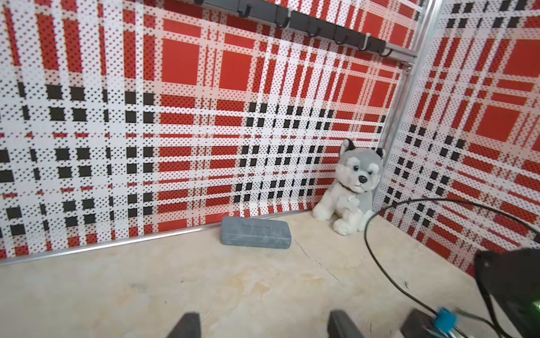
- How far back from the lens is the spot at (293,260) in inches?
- Approximately 22.6 inches.
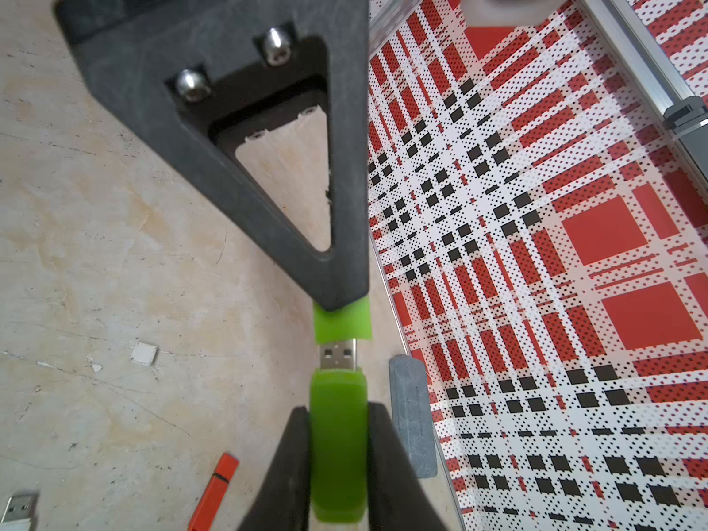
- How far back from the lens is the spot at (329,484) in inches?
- Approximately 3.6 inches.
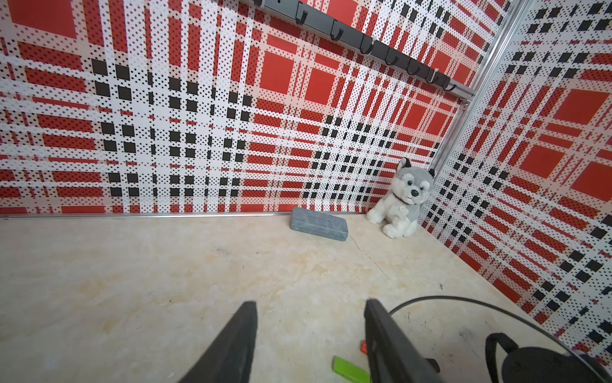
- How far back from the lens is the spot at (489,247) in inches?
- Approximately 27.7 inches.
